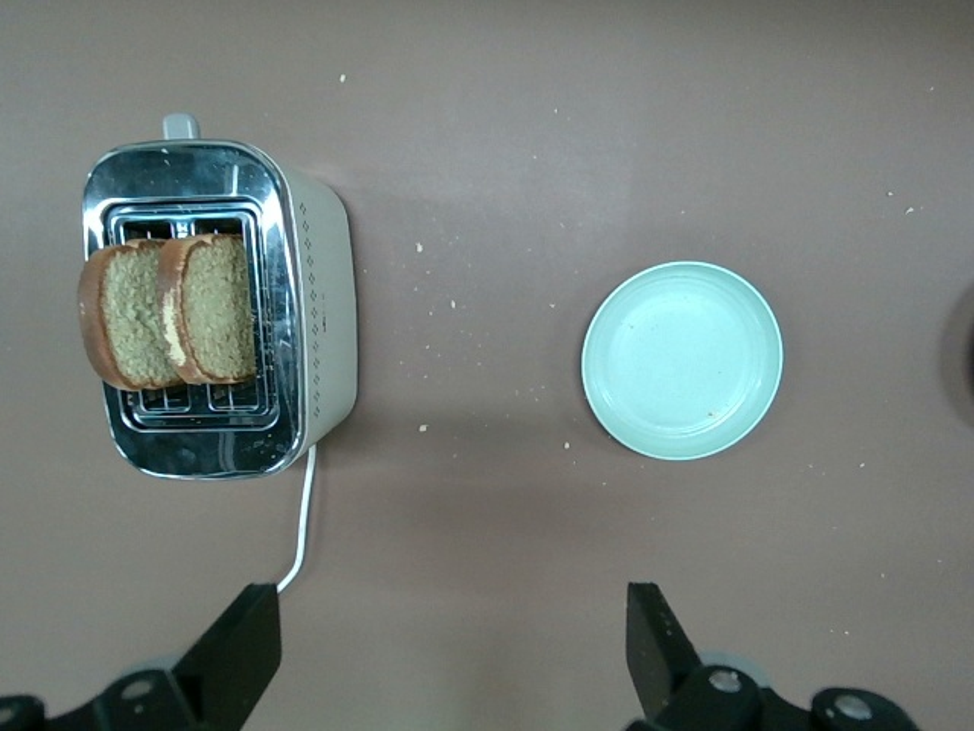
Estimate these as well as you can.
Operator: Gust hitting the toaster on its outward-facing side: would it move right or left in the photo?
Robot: Right.
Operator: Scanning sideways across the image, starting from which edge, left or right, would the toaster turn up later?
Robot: Right.
